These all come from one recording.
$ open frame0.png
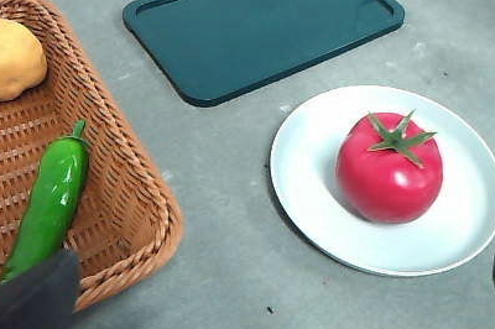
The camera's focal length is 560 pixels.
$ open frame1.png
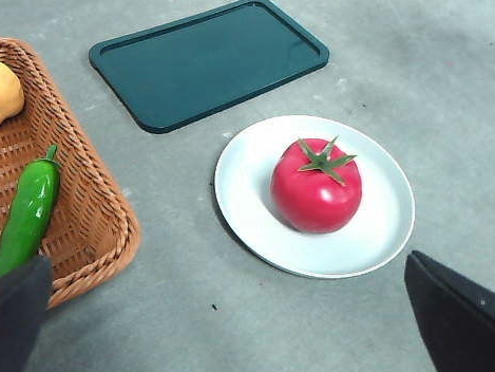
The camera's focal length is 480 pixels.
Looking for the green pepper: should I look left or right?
Left.
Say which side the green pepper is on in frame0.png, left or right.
Left.
